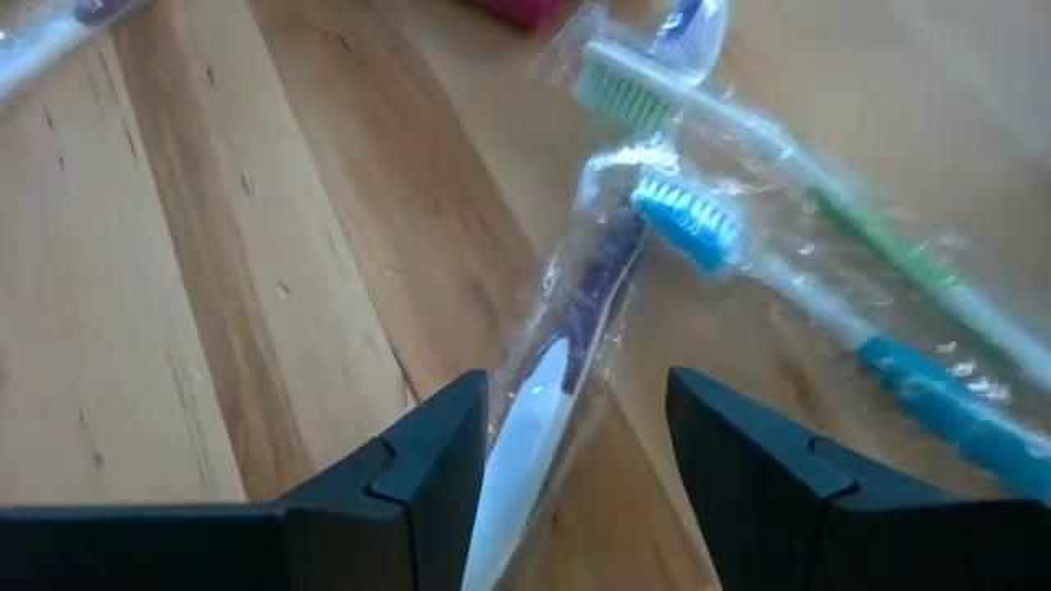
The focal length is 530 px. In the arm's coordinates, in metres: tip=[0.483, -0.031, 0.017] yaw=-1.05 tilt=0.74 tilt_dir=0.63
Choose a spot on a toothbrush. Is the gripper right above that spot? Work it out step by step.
Toothbrush: at (692, 219)
Where the gripper would land: (588, 400)
Gap right in the image ≈ 0.025 m
Gap up in the image ≈ 0.039 m
Image right, in the arm's axes = (cos(yaw), sin(yaw)) = (cos(-1.05), sin(-1.05)) = (0.498, -0.867)
Image up, in the arm's axes = (-sin(yaw), cos(yaw)) = (0.867, 0.498)
Move = gap right × image right + gap up × image up = 0.025 × (0.498, -0.867) + 0.039 × (0.867, 0.498) = (0.046, -0.002) m
New position = tip + move = (0.483, -0.031) + (0.046, -0.002) = (0.529, -0.033) m
Length of the move = √(0.046² + (-0.002)²) = 0.046 m
Lined up (within 0.02 m)? 0.046 ≥ 0.02, so no
